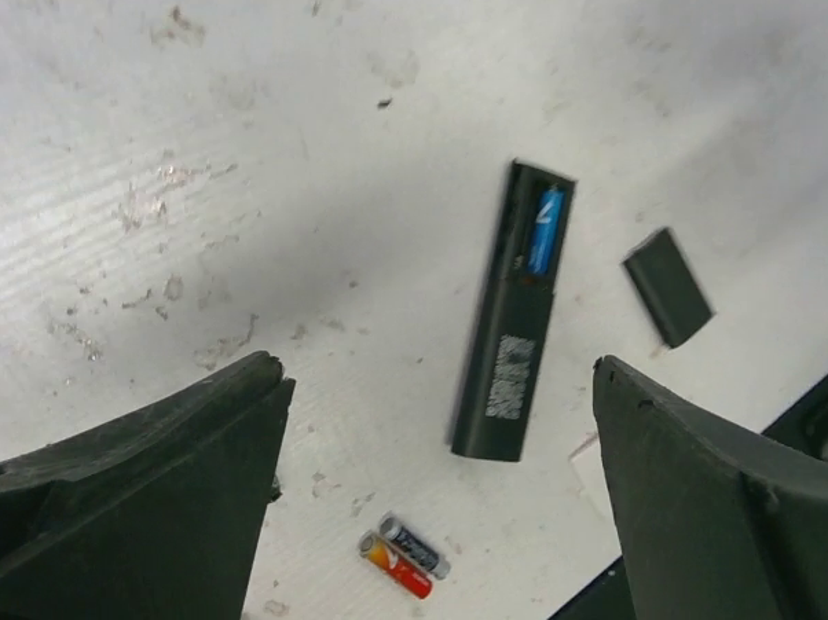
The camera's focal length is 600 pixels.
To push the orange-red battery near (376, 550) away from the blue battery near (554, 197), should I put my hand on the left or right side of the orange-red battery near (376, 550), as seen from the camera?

right

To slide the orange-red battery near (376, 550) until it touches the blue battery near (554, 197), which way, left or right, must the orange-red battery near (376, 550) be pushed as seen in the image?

right

